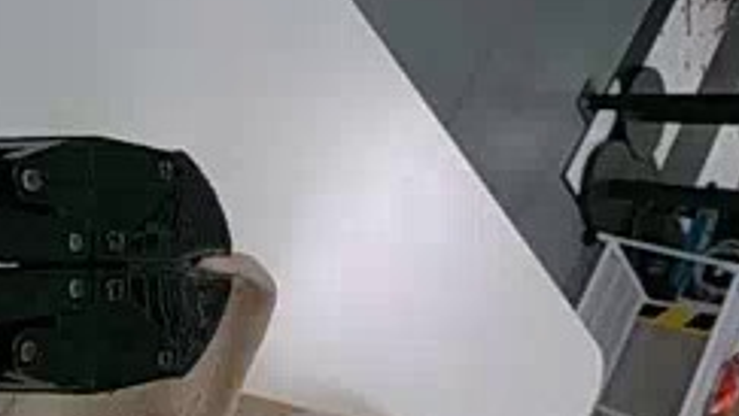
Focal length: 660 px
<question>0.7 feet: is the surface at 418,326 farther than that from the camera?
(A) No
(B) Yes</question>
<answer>(B)</answer>
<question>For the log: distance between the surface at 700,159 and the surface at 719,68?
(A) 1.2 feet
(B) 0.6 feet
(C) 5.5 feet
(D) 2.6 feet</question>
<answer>(A)</answer>
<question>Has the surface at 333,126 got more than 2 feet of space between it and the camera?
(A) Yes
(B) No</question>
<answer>(B)</answer>
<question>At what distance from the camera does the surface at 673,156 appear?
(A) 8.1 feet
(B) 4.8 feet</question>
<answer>(A)</answer>
